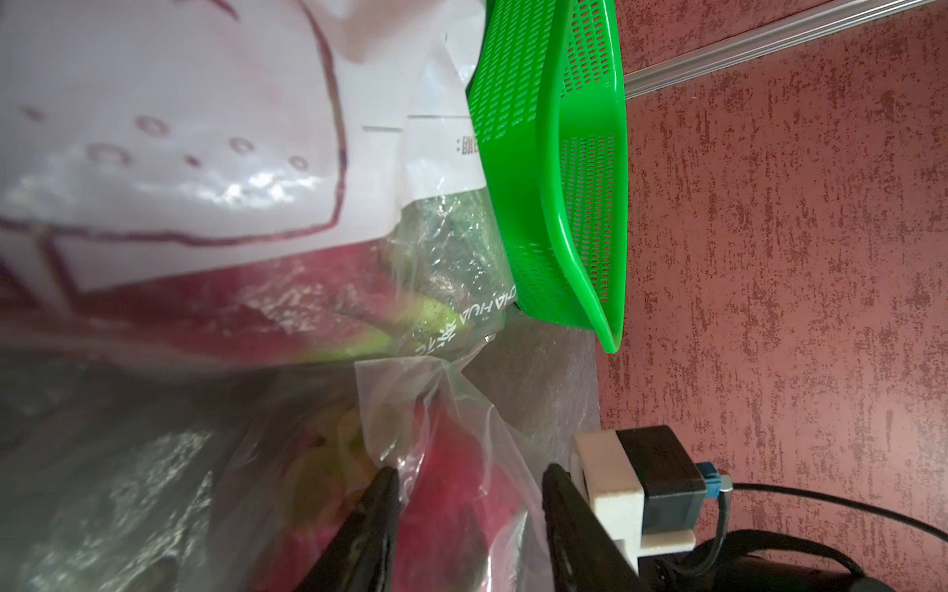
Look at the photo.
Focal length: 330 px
**Specify the displacement of the fingertips to the green perforated basket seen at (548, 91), resolved along the gripper's left-right, up-down and forward-back axes. [cm]**
3.9 cm to the right, 9.8 cm up and 13.2 cm forward.

